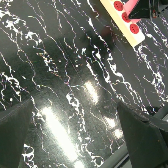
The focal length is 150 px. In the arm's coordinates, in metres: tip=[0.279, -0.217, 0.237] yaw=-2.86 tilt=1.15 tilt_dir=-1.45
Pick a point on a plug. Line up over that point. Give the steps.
Plug: pixel (128, 7)
Going straight down, the gripper lands at: (42, 116)
Gap right in the picture ≈ 0.217 m
Gap up in the picture ≈ 0.323 m
Picture right, in the arm's axes = (cos(yaw), sin(yaw)) = (cos(-2.86), sin(-2.86)) = (-0.961, -0.278)
Picture up, in the arm's axes = (-sin(yaw), cos(yaw)) = (0.278, -0.961)
Move = gap right × picture right + gap up × picture up = 0.217 × (-0.961, -0.278) + 0.323 × (0.278, -0.961) = (-0.119, -0.371) m
Goal = tip + move = (0.279, -0.217) + (-0.119, -0.371) = (0.160, -0.588) m
Length of the move = √((-0.119)² + (-0.371)²) = 0.390 m
Already lined up (within 0.02 m)? 0.390 ≥ 0.02, so no
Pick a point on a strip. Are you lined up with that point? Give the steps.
Strip: pixel (137, 36)
Going straight down, the gripper lands at: (42, 116)
Gap right in the picture ≈ 0.275 m
Gap up in the picture ≈ 0.261 m
Picture right, in the arm's axes = (cos(yaw), sin(yaw)) = (cos(-2.86), sin(-2.86)) = (-0.961, -0.278)
Picture up, in the arm's axes = (-sin(yaw), cos(yaw)) = (0.278, -0.961)
Move = gap right × picture right + gap up × picture up = 0.275 × (-0.961, -0.278) + 0.261 × (0.278, -0.961) = (-0.192, -0.327) m
Goal = tip + move = (0.279, -0.217) + (-0.192, -0.327) = (0.087, -0.544) m
Length of the move = √((-0.192)² + (-0.327)²) = 0.379 m
Lined up (within 0.02 m)? 0.379 ≥ 0.02, so no
